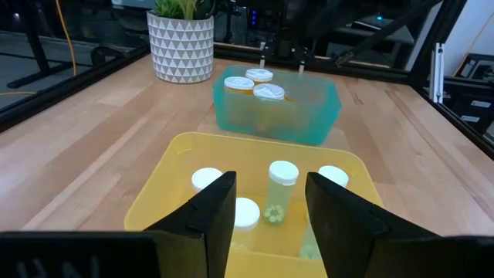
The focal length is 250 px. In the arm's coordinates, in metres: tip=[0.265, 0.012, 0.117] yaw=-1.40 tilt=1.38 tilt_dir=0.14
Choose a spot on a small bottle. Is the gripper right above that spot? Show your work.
Small bottle: at (283, 170)
Where the gripper would land: below the image
Gap right in the image ≈ 0.029 m
Gap up in the image ≈ 0.097 m
Image right, in the arm's axes = (cos(yaw), sin(yaw)) = (cos(-1.40), sin(-1.40)) = (0.170, -0.985)
Image up, in the arm's axes = (-sin(yaw), cos(yaw)) = (0.985, 0.170)
Move = gap right · image right + gap up · image up = 0.029 · (0.170, -0.985) + 0.097 · (0.985, 0.170) = (0.100, -0.012) m
New position = tip + move = (0.265, 0.012) + (0.100, -0.012) = (0.365, 0.000) m
Length of the move = √(0.100² + (-0.012)²) = 0.101 m
Lined up (within 0.02 m)? 0.101 ≥ 0.02, so no
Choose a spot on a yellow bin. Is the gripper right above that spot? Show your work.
Yellow bin: at (197, 150)
Where the gripper would land: below the image
Gap right in the image ≈ -0.055 m
Gap up in the image ≈ 0.136 m
Image right, in the arm's axes = (cos(yaw), sin(yaw)) = (cos(-1.40), sin(-1.40)) = (0.170, -0.985)
Image up, in the arm's axes = (-sin(yaw), cos(yaw)) = (0.985, 0.170)
Move = gap right · image right + gap up · image up = -0.055 · (0.170, -0.985) + 0.136 · (0.985, 0.170) = (0.125, 0.077) m
New position = tip + move = (0.265, 0.012) + (0.125, 0.077) = (0.390, 0.089) m
Length of the move = √(0.125² + 0.077²) = 0.147 m
Lined up (within 0.02 m)? 0.147 ≥ 0.02, so no
